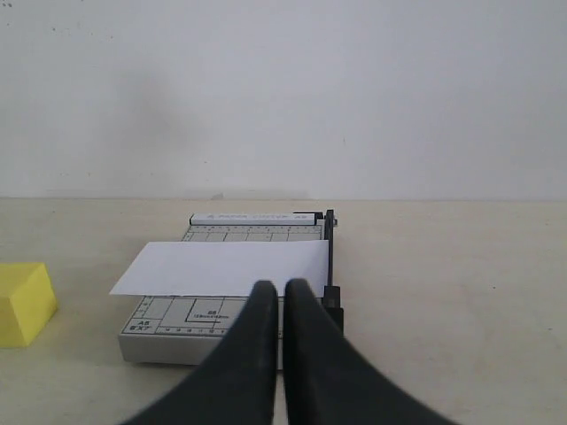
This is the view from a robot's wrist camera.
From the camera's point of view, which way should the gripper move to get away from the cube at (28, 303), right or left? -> right
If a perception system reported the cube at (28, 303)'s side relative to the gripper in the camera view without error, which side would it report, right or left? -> left
